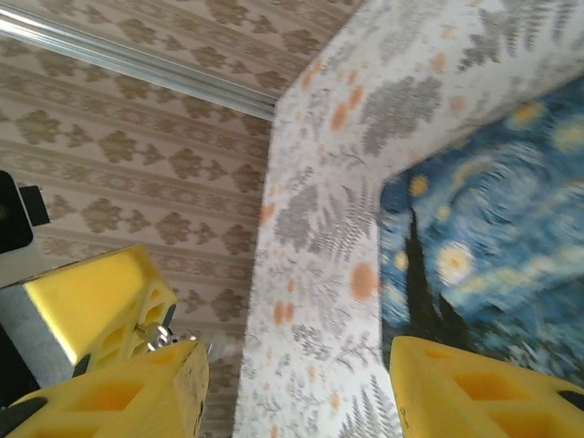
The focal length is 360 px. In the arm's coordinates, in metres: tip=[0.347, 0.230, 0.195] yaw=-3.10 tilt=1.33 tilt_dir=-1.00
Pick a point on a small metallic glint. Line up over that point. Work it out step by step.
Small metallic glint: pixel (162, 331)
Going straight down, the gripper lands at: (552, 373)
Error right in the image ~ -0.087 m
Error up in the image ~ 0.025 m
Image right, in the arm's axes = (cos(yaw), sin(yaw)) = (cos(-3.10), sin(-3.10)) = (-0.999, -0.042)
Image up, in the arm's axes = (-sin(yaw), cos(yaw)) = (0.042, -0.999)
Move = error right * image right + error up * image up = -0.087 * (-0.999, -0.042) + 0.025 * (0.042, -0.999) = (0.088, -0.021) m
Target = tip + move = (0.347, 0.230) + (0.088, -0.021) = (0.435, 0.209) m
Length of the move = sqrt(0.088**2 + (-0.021)**2) = 0.090 m
Already lined up (within 0.02 m)? 0.090 >= 0.02, so no
